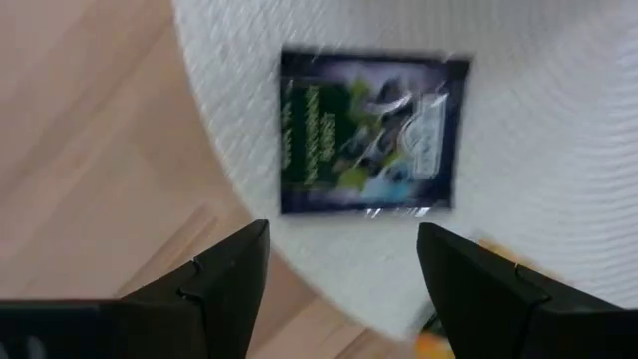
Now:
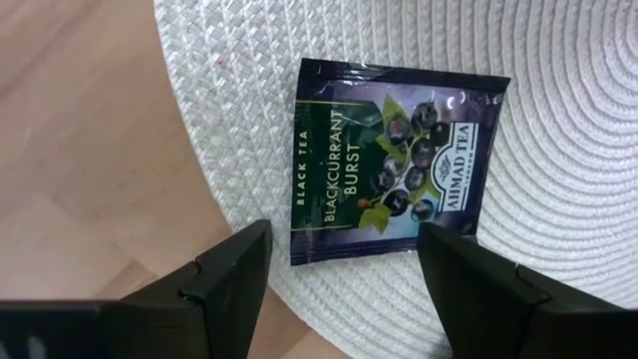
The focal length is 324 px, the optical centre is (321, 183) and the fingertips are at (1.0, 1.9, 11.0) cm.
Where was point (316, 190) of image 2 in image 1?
[300, 155]
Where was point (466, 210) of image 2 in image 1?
[439, 174]
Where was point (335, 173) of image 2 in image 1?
[314, 139]
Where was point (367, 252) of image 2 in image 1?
[347, 207]
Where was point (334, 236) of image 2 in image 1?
[317, 194]
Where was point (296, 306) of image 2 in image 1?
[290, 257]
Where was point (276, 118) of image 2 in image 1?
[267, 93]
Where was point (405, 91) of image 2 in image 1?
[373, 70]
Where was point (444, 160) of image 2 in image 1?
[412, 129]
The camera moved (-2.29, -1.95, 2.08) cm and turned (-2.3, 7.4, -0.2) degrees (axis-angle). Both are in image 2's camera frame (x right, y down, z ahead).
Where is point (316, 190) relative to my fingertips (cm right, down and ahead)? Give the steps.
In image 1: (300, 155)
Lens distortion: small
Corrected for the turn = (300, 155) rotated by (2.3, -7.4, 0.2) degrees = (257, 141)
Shift in x = 257 − 316 = -59 px
Pixels from centre = 257 − 321 = -64 px
Depth = (focal length × move right − pixels from centre × move ahead) / shift = (324 × (-2.29) − (-64) × 2.08) / (-59) = (-741.96 − (-133.12)) / (-59) = -608.84 / (-59) = 10.3 cm
Right of the camera = (x − centre x) × depth / focal length = (316 − 321) × 10.3 / 324 = -0.2 cm
Down from the camera = (y − centre y) × depth / focal length = (190 − 183) × 10.3 / 324 = 0.2 cm
Offset = (right, down, depth) − fingertips = (-0.2, 0.2, 10.3) − (1.0, 1.9, 11.0) = (-1.2, -1.7, -0.7) cm
Between the fingers? maybe
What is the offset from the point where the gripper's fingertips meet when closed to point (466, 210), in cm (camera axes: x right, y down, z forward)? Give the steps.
In image 1: (439, 174)
Lens distortion: small
Corrected for the turn = (439, 174) rotated by (2.3, -7.4, 0.2) degrees = (394, 162)
Shift in x = 394 − 466 = -72 px
Pixels from centre = 394 − 321 = 73 px
Depth = (focal length × move right − pixels from centre × move ahead) / shift = (324 × (-2.29) − 73 × 2.08) / (-72) = (-741.96 − 151.84) / (-72) = -893.8 / (-72) = 12.4 cm
Right of the camera = (x − centre x) × depth / focal length = (466 − 321) × 12.4 / 324 = 5.5 cm
Down from the camera = (y − centre y) × depth / focal length = (210 − 183) × 12.4 / 324 = 1.0 cm
Offset = (right, down, depth) − fingertips = (5.5, 1.0, 12.4) − (1.0, 1.9, 11.0) = (4.5, -0.9, 1.4) cm
Between the fingers? no
